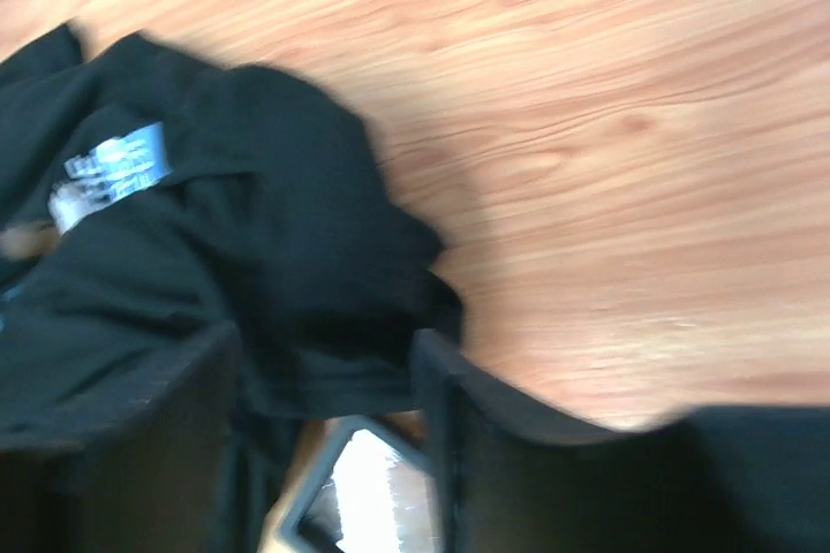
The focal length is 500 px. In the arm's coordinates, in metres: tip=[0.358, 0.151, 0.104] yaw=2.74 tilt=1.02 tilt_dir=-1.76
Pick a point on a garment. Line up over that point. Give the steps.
Garment: at (251, 233)
Where the gripper would land: (376, 331)
Offset right in the picture ≈ -0.052 m
Offset up in the picture ≈ 0.043 m
Picture right, in the arm's axes = (cos(yaw), sin(yaw)) = (cos(2.74), sin(2.74)) = (-0.920, 0.391)
Picture up, in the arm's axes = (-sin(yaw), cos(yaw)) = (-0.391, -0.920)
Move = offset right × picture right + offset up × picture up = -0.052 × (-0.920, 0.391) + 0.043 × (-0.391, -0.920) = (0.031, -0.060) m
Goal = tip + move = (0.358, 0.151) + (0.031, -0.060) = (0.389, 0.091) m
Distance to move = √(0.031² + (-0.060)²) = 0.068 m
Lined up already (within 0.02 m)? 0.068 ≥ 0.02, so no
